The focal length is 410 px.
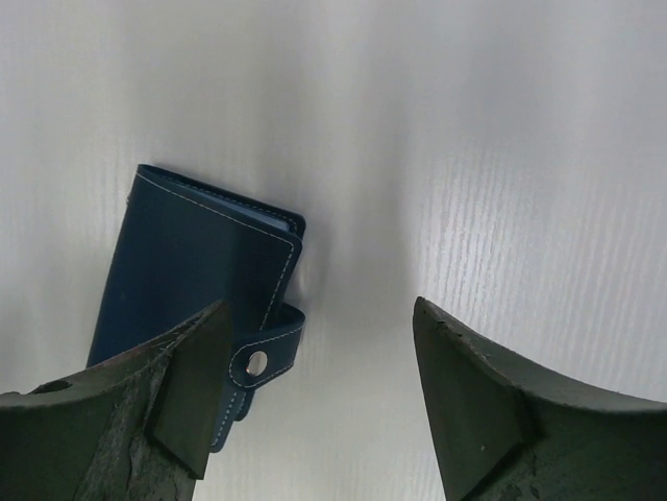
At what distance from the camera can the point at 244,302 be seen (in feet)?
0.542

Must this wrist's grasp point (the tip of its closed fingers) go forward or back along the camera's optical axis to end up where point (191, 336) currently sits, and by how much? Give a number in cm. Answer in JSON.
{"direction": "back", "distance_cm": 4.5}

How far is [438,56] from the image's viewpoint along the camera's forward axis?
16.2 cm

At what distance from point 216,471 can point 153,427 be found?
0.490 ft

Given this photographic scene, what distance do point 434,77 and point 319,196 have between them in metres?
0.067

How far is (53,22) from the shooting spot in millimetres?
170

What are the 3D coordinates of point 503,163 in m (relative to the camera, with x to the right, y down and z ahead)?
(0.071, -0.037, 0.168)

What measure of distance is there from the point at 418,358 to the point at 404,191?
70 mm

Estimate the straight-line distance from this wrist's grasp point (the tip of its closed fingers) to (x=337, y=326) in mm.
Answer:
40

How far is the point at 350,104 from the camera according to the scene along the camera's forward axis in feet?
0.551

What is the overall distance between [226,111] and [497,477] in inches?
6.27

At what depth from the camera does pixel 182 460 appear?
0.097 m

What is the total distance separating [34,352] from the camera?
20.0 cm

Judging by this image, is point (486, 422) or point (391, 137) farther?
point (391, 137)

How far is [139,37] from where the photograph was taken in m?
0.168

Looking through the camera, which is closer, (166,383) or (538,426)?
(538,426)

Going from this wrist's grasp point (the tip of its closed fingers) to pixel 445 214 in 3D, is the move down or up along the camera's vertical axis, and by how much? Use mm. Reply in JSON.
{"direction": "up", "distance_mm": 37}

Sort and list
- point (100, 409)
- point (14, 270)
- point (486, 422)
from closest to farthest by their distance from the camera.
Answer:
point (100, 409) < point (486, 422) < point (14, 270)

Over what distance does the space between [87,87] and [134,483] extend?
0.167 meters

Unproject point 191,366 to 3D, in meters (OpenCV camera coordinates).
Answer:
(-0.036, 0.028, 0.102)

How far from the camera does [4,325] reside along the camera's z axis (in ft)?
0.651

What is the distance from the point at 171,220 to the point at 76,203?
0.181 feet

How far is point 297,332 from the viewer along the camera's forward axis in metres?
0.174

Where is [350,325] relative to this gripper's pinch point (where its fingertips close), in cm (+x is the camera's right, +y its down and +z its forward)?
(1.2, 1.2, 3.7)

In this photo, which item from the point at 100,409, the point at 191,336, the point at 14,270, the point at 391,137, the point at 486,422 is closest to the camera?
the point at 100,409

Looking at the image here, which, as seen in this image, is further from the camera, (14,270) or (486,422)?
(14,270)

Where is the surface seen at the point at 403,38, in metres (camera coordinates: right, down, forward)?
(0.028, -0.086, 0.162)
